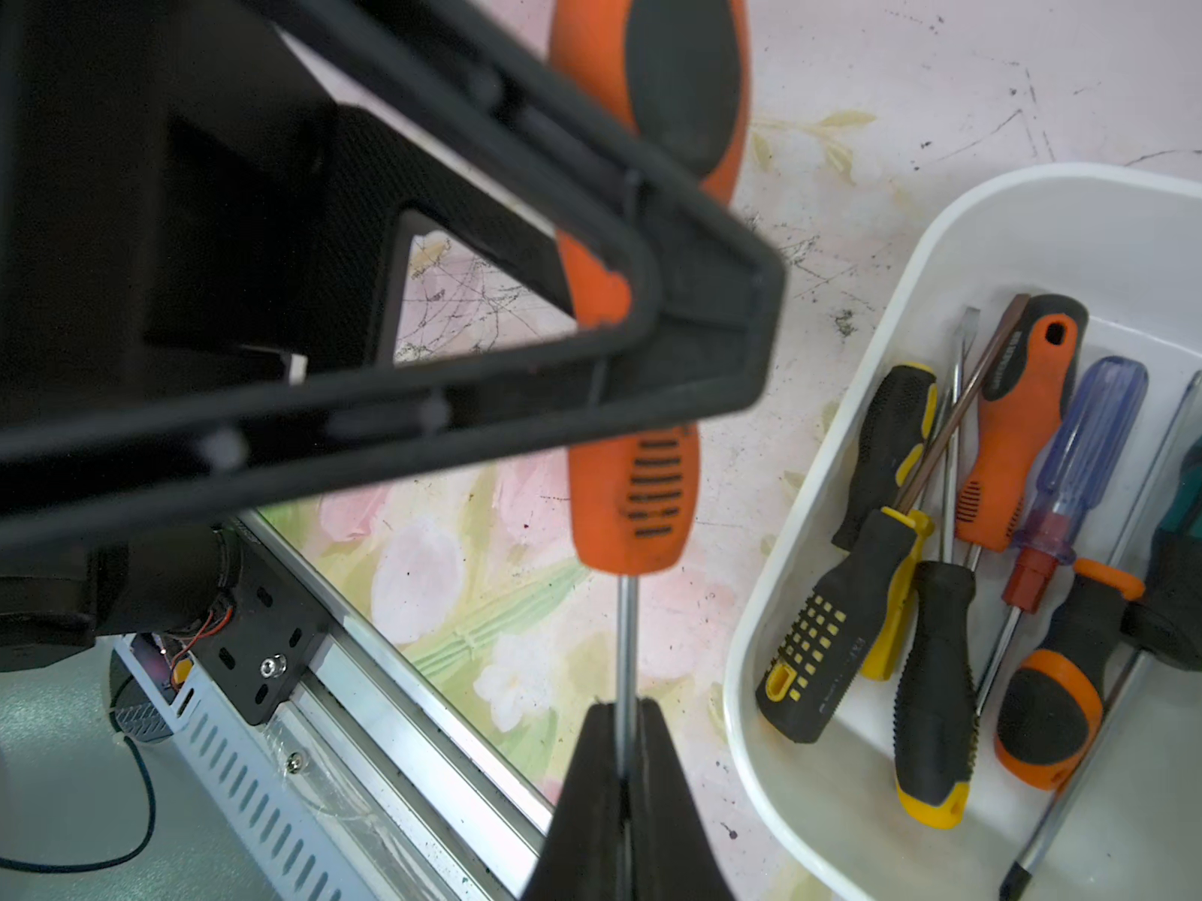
Prompt: Sorting by position in the frame with the highest in the image listed first, which of the screwdriver at pixel (847,630) or the handle at pixel (1032,373) comes first?
Response: the handle

Prompt: If the screwdriver at pixel (847,630) and the handle at pixel (1032,373) got mixed up and traded places, where would the handle at pixel (1032,373) sit relative to the screwdriver at pixel (847,630) afterward, right or left?
Response: left

Prompt: If we cropped this photo down to only its right half, would the screwdriver at pixel (847,630) still be in it?
Response: yes

